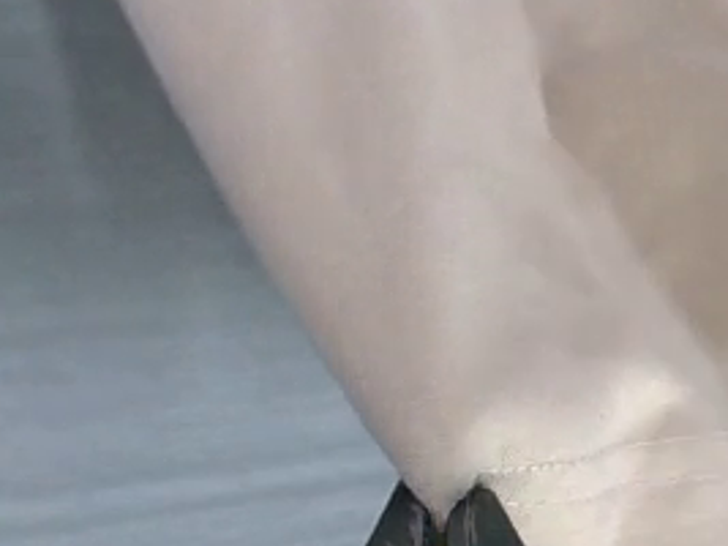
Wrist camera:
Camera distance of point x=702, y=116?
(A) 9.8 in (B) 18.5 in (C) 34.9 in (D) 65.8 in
A
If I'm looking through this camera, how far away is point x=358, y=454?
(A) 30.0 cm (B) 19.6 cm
A
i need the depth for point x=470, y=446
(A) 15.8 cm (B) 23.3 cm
A
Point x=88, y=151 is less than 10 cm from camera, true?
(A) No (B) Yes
A
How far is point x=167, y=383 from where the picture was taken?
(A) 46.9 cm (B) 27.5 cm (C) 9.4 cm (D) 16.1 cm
B
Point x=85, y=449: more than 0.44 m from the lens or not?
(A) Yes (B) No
B
